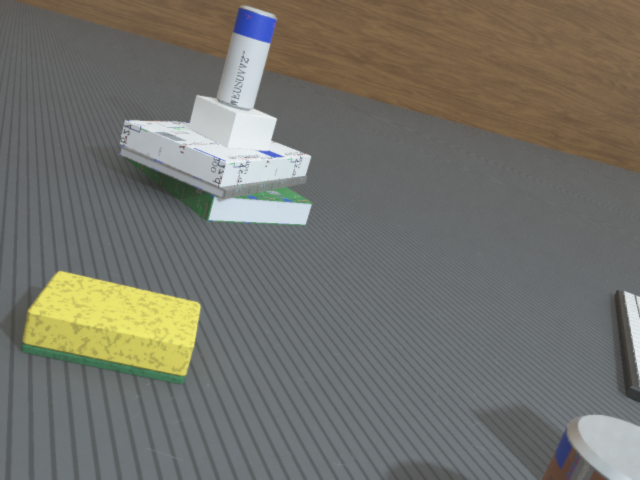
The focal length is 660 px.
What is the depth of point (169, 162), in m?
0.840
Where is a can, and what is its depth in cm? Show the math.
Location: (246, 58)
Edge pixels: (233, 107), (258, 10)
Apparent size = sqrt((258 - 233)^2 + (107 - 10)^2) = 100 px
Real size: about 13.3 cm
Depth = focal length * real size / apparent size = 660 * 13.3 / 100 = 87.8 cm
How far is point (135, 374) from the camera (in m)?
0.457
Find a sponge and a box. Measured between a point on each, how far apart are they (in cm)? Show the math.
Sponge: at (112, 327), depth: about 44.6 cm
Box: at (211, 154), depth: about 82.0 cm
Offset across the image: about 16.7 cm
Depth offset = 82.0 - 44.6 = 37.4 cm
Straight-line distance = sqrt(offset across the image^2 + depth offset^2) = sqrt(16.7^2 + 37.4^2) = 41.0 cm
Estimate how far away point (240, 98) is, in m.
0.899
